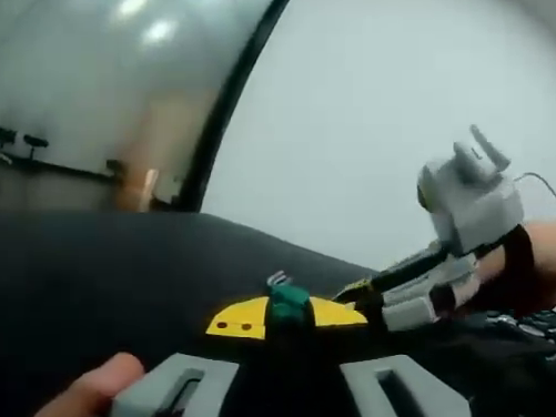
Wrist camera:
Guess how far the point at (386, 386) is from the lens. Report lengths in centimeters.
=> The point at (386, 386) sits about 5.1 centimetres away.
Can you estimate how far the point at (405, 146) is from the point at (117, 297) in centimeters?
=> About 70.0 centimetres apart.
Estimate depth: the point at (405, 146). Report lengths in centimeters.
=> I'd estimate 58.2 centimetres.
Quick one: depth of the point at (117, 297) in centimeters?
=> Somewhere near 14.1 centimetres.
Could you figure out which of the point at (289, 95) and the point at (129, 128) is farther away?
=> The point at (289, 95) is the farther one.
